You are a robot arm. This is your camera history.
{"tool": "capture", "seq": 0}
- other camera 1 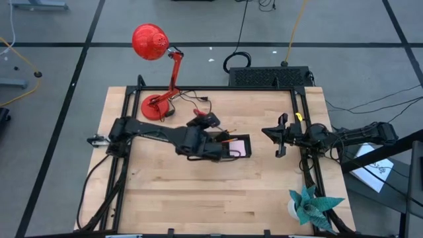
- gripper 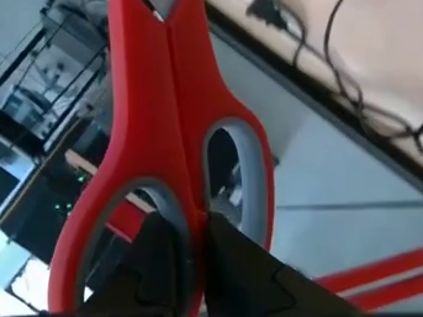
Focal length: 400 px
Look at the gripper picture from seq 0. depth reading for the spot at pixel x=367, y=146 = 19.6 inches
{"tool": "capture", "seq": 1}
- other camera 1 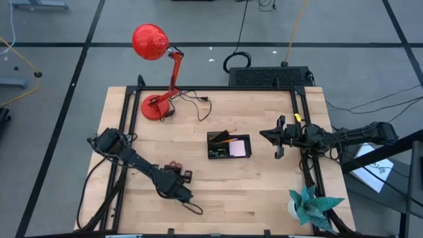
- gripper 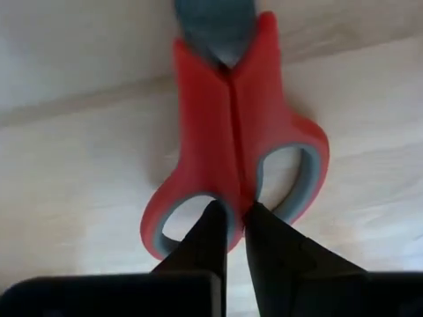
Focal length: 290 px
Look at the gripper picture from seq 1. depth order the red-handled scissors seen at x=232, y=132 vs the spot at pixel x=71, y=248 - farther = the spot at pixel x=71, y=248
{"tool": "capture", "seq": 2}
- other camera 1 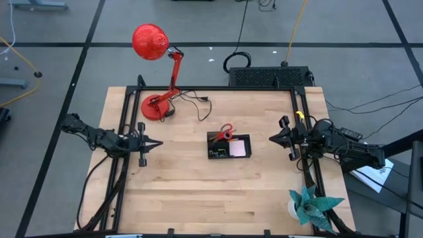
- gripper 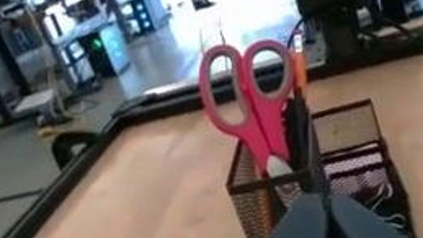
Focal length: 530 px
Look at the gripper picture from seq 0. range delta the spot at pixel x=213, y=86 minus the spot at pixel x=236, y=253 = 1.1 inches
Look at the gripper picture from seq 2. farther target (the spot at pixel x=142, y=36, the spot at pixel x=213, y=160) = the spot at pixel x=142, y=36
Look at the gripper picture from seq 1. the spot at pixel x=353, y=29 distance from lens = 2.7 inches
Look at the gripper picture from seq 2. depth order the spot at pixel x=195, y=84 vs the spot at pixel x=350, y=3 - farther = the spot at pixel x=195, y=84
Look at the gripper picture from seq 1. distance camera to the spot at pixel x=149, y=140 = 3.6 inches
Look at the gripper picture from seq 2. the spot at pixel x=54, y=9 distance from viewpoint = 183.0 inches
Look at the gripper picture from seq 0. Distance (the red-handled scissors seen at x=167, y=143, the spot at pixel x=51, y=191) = 99.8 inches
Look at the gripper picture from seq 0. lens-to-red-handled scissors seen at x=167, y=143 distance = 3.7 inches
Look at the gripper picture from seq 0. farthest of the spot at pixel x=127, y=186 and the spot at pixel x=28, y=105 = the spot at pixel x=28, y=105
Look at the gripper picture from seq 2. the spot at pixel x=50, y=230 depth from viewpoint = 23.3 inches
